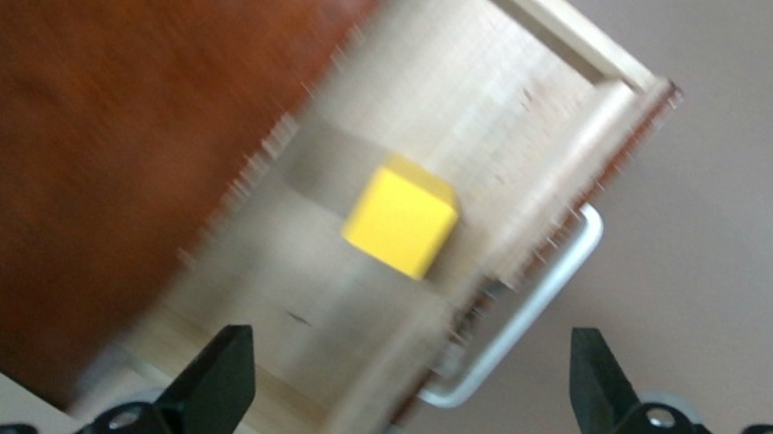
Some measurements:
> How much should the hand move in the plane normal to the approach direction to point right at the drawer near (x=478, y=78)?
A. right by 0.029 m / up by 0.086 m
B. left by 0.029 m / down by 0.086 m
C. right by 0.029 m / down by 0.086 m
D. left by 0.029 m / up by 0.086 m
A. right by 0.029 m / up by 0.086 m
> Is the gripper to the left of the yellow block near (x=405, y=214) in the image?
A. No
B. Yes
A. No
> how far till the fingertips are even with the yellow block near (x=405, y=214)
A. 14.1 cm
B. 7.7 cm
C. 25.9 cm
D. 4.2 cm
A. 14.1 cm
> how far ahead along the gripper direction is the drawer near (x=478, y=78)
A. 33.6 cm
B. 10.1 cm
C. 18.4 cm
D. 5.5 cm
C. 18.4 cm
